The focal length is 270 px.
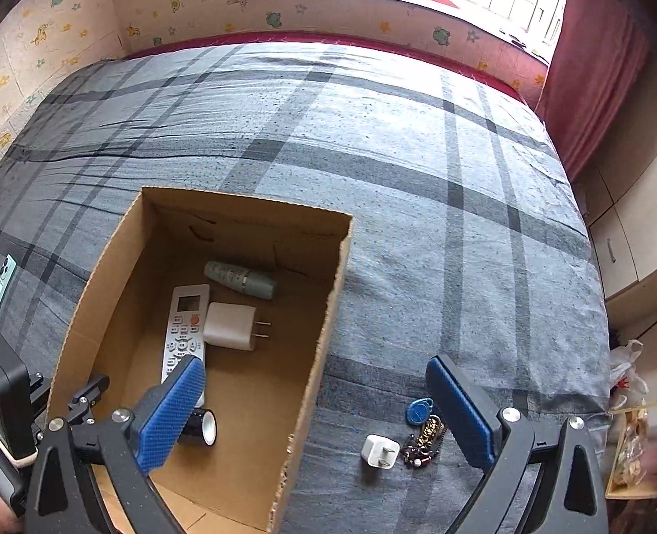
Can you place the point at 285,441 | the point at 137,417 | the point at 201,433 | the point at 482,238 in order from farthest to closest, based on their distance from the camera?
1. the point at 482,238
2. the point at 285,441
3. the point at 201,433
4. the point at 137,417

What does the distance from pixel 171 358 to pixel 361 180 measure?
0.332 metres

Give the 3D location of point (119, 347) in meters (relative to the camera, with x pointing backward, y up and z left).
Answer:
(-0.218, -0.084, 0.222)

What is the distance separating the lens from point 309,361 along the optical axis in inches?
10.18

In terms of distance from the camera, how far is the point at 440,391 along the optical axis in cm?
9.3

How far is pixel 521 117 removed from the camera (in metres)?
0.532

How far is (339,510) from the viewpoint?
186mm

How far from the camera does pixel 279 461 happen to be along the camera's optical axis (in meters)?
0.209

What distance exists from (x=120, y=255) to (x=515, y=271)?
18.98 inches

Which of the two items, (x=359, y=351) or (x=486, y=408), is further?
(x=359, y=351)

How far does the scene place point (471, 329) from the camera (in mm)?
284

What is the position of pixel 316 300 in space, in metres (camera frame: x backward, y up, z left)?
(-0.289, -0.035, 0.012)

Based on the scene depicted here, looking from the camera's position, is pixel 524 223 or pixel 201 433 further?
pixel 524 223

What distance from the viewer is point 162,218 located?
25.3 centimetres

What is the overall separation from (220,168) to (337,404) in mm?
361

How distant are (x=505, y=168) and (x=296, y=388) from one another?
1.743 ft

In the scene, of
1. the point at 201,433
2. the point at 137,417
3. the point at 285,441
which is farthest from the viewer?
the point at 285,441

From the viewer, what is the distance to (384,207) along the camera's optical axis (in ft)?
1.176

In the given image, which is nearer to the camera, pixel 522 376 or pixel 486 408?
pixel 486 408

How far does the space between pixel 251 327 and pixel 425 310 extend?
0.618ft

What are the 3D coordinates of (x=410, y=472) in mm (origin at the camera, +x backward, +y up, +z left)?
(-210, -208, -87)

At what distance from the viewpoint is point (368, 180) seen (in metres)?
0.380

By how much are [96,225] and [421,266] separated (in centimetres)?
50.0
